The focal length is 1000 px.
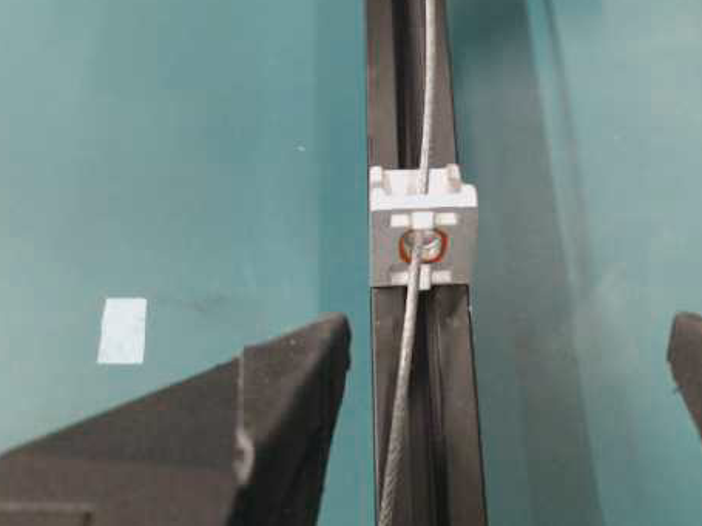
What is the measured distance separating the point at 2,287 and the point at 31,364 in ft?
0.08

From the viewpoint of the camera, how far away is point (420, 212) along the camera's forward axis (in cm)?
17.8

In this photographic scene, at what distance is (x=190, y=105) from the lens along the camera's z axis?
0.910 feet

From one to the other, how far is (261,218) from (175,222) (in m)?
0.02

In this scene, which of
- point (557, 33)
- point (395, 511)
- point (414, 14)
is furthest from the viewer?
point (557, 33)

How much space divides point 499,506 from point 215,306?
0.08 m

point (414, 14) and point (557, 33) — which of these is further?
point (557, 33)

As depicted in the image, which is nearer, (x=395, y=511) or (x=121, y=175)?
(x=395, y=511)

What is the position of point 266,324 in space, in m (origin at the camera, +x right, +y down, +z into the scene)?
(-0.020, 0.015, 0.239)

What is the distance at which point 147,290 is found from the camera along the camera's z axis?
0.25 meters

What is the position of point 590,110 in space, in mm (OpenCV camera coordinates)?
(64, -41, 271)

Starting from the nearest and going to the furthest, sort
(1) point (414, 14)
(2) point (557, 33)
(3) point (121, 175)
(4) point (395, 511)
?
(4) point (395, 511)
(1) point (414, 14)
(3) point (121, 175)
(2) point (557, 33)

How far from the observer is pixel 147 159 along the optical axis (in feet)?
0.88

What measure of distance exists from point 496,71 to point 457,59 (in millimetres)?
12

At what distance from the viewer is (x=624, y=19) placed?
0.29 m

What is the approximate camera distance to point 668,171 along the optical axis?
0.849 feet

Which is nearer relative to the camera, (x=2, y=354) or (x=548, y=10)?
(x=2, y=354)

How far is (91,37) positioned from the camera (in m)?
0.29

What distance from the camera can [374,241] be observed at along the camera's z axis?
186 mm

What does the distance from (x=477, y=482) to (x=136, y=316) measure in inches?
4.03

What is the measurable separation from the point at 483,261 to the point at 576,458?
5.5 centimetres

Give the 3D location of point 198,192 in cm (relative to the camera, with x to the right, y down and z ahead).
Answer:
(-4.0, -1.8, 26.2)

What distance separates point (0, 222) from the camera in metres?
0.26
